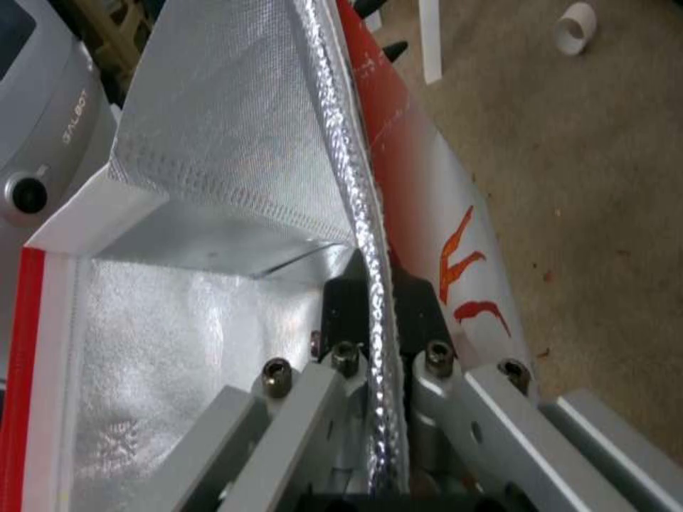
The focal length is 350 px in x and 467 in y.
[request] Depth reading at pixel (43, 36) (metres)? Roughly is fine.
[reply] 0.27
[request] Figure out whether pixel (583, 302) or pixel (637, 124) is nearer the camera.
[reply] pixel (583, 302)
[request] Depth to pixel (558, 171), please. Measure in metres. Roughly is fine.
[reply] 0.80
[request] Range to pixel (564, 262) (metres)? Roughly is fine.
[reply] 0.71
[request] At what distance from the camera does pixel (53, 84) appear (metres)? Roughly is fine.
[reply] 0.27
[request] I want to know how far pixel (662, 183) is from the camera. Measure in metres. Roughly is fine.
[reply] 0.71
